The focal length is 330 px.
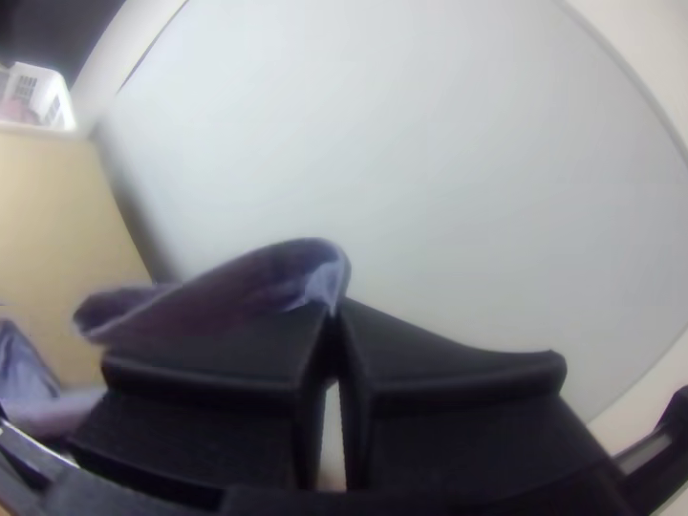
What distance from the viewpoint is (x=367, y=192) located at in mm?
709

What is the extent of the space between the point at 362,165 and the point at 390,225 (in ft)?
0.48

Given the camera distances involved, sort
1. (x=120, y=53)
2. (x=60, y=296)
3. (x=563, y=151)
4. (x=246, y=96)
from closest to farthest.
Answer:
(x=60, y=296) < (x=563, y=151) < (x=246, y=96) < (x=120, y=53)

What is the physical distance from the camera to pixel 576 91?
0.53 meters

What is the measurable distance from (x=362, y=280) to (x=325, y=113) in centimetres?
39.9

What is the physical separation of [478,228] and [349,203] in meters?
0.29

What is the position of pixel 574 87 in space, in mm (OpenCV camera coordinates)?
(529, -364, 529)

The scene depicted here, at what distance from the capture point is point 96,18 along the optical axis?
948mm

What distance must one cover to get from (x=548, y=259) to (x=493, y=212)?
16.2 cm

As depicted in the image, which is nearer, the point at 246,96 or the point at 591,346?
the point at 591,346

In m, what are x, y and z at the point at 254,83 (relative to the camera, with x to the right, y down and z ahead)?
(-0.241, -0.463, 0.768)

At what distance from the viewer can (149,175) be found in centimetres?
92.0

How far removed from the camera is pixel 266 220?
0.79 metres

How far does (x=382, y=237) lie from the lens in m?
0.71

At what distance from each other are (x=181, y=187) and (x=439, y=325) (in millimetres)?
796

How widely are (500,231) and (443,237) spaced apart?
12.3cm

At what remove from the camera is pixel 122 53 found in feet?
3.22

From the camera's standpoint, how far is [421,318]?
2.315 feet

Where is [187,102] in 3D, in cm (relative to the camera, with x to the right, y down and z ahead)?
(-48.6, -46.9, 84.9)

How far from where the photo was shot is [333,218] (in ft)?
2.42

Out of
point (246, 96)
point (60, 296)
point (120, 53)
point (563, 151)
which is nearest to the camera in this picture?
point (60, 296)

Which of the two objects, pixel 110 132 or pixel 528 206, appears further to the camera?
pixel 110 132

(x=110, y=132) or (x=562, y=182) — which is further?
(x=110, y=132)
